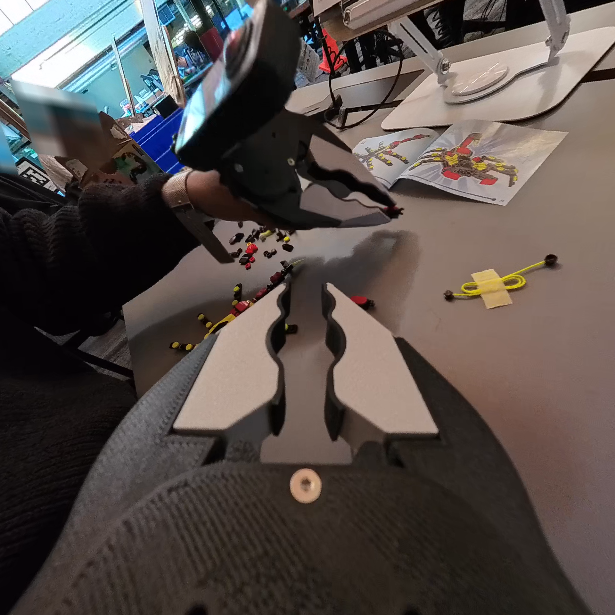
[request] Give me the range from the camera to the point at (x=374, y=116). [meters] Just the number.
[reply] 0.46
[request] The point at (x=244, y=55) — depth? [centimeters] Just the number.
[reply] 12
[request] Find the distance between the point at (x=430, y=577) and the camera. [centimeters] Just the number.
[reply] 4
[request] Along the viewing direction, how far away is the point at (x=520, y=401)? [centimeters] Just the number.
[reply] 15
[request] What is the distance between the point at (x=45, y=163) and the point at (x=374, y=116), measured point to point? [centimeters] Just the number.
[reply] 151
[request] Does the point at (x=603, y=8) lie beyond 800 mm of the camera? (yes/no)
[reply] no
